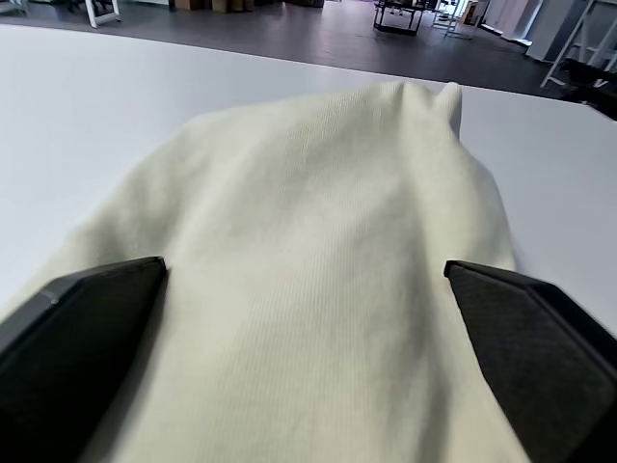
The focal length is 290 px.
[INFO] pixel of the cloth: column 318, row 261
